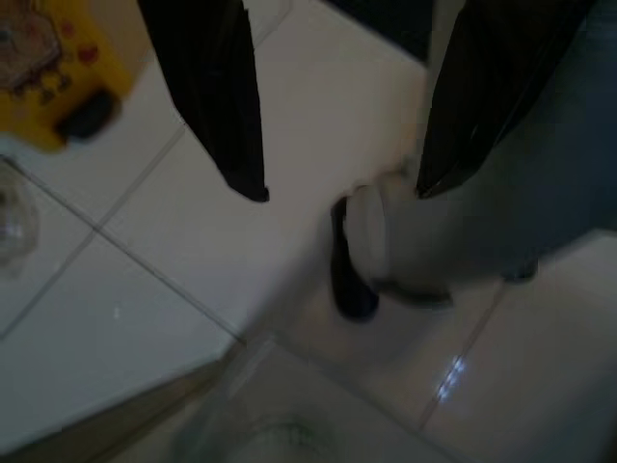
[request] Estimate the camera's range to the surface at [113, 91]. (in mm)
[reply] 574 mm
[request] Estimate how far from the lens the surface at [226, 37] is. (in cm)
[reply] 6.8 cm
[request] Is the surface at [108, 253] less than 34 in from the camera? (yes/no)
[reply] yes
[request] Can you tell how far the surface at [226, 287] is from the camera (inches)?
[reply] 22.7 in
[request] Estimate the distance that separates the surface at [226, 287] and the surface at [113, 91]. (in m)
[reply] 0.345 m
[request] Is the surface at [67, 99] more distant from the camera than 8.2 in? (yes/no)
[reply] yes
